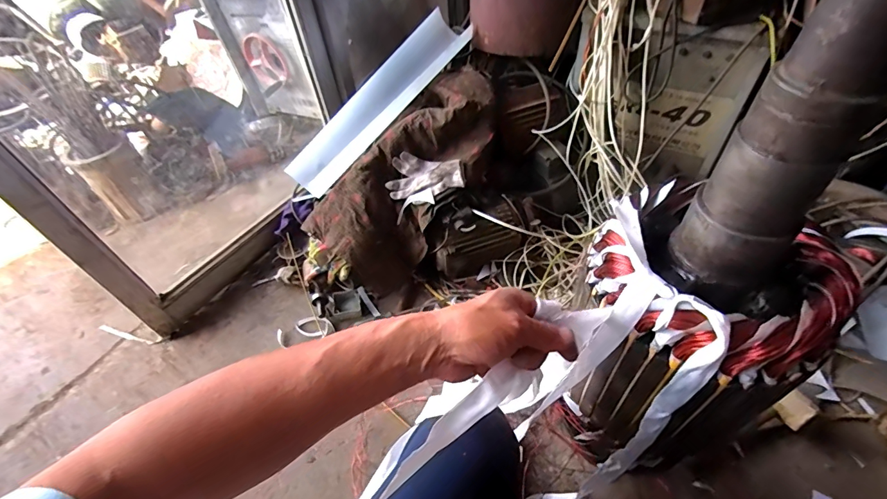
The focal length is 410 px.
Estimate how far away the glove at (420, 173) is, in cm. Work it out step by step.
Edge pixels: (385, 186), (462, 175)
Actual size ≈ 19.7 cm
Size in pixels = √((462 - 385)² + (186 - 175)²) = 78 px
Distance from the camera = focal length × actual size / size in pixels = 410 × 19.7 / 78 = 103.6 cm
